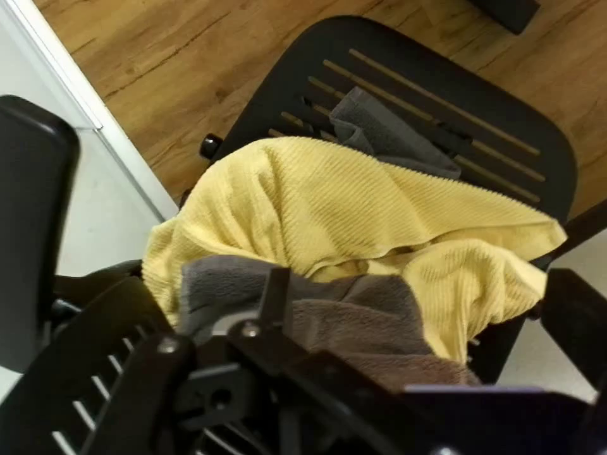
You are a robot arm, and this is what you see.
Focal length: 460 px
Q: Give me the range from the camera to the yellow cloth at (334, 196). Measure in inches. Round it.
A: Roughly 21 inches
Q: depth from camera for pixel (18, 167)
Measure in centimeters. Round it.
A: Roughly 27 centimeters
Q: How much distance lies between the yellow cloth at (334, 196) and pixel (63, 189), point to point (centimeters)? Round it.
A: Roughly 31 centimeters
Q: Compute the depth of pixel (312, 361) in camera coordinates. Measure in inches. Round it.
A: Roughly 4 inches
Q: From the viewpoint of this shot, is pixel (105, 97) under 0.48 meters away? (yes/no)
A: No
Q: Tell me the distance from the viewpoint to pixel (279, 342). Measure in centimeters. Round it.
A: Roughly 11 centimeters
